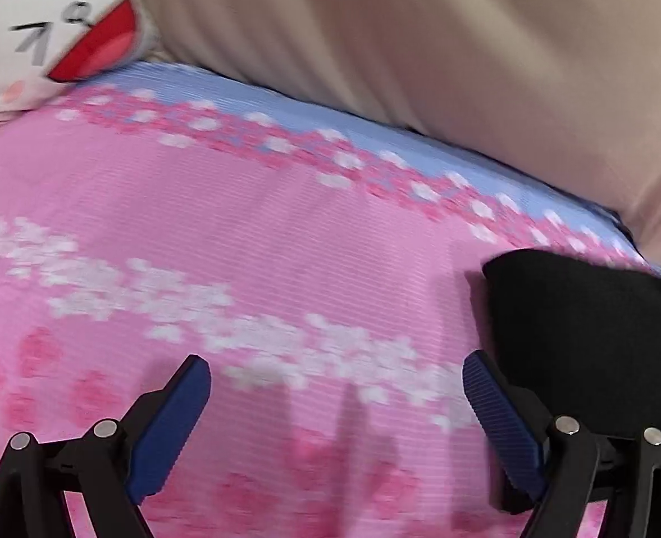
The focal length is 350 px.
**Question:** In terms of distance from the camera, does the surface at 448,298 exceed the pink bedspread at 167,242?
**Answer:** yes

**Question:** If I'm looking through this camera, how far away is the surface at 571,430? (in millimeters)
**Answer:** 65mm

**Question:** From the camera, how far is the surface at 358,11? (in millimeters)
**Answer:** 349mm

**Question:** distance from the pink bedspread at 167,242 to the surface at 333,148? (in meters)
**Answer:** 0.257m

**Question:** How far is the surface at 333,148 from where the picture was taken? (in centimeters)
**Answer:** 43.5cm

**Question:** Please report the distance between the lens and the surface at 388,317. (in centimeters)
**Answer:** 27.8cm

